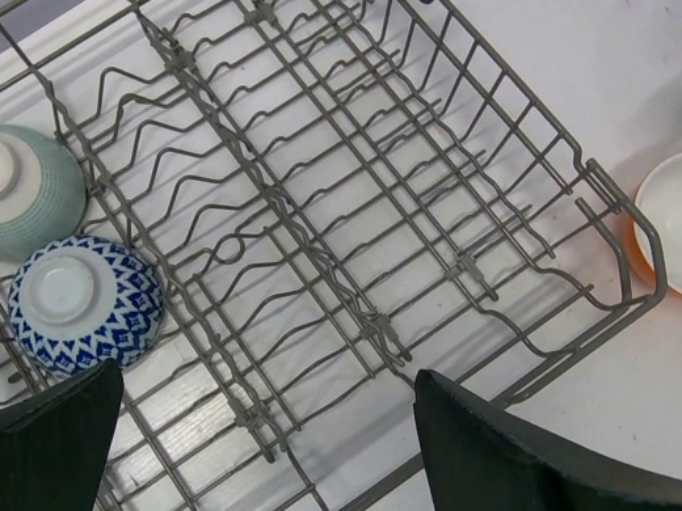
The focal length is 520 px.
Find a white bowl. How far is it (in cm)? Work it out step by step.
Position in the image: (672, 197)
Endpoints: (672, 157), (672, 287)
Apparent size = 287 − 157 = 130 px
Real size ≈ 10.4 cm
Depth = focal length × real size ÷ apparent size = 520 × 10.4 ÷ 130 = 41.6 cm
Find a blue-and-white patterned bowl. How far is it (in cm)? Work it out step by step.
Position in the image: (85, 298)
Endpoints: (10, 313), (162, 294)
Apparent size = √((162 − 10)² + (313 − 294)²) = 153 px
Real size ≈ 10.8 cm
Depth = focal length × real size ÷ apparent size = 520 × 10.8 ÷ 153 = 36.7 cm
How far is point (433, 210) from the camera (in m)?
0.427
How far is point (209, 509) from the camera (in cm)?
39.0
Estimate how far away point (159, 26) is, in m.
0.463
